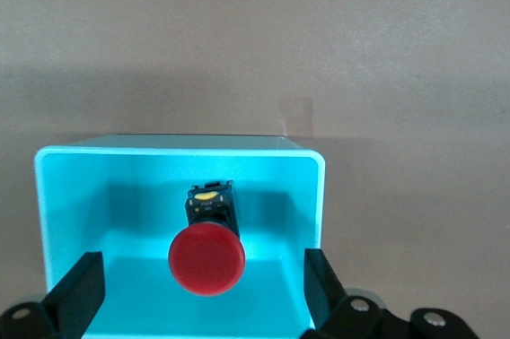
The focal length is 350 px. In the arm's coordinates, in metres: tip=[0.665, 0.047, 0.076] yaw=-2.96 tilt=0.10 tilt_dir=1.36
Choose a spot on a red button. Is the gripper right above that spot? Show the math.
Red button: pixel (206, 256)
Going straight down, the gripper lands at: (206, 255)
Gap right in the picture ≈ 0.000 m
Gap up in the picture ≈ -0.001 m
Picture right, in the arm's axes = (cos(yaw), sin(yaw)) = (cos(-2.96), sin(-2.96)) = (-0.984, -0.181)
Picture up, in the arm's axes = (-sin(yaw), cos(yaw)) = (0.181, -0.984)
Move = gap right × picture right + gap up × picture up = 0.000 × (-0.984, -0.181) + (-0.001) × (0.181, -0.984) = (0.000, 0.001) m
Goal = tip + move = (0.665, 0.047) + (0.000, 0.001) = (0.665, 0.048) m
Length of the move = √(0.000² + 0.001²) = 0.001 m
Lined up (within 0.02 m)? 0.001 < 0.02, so yes
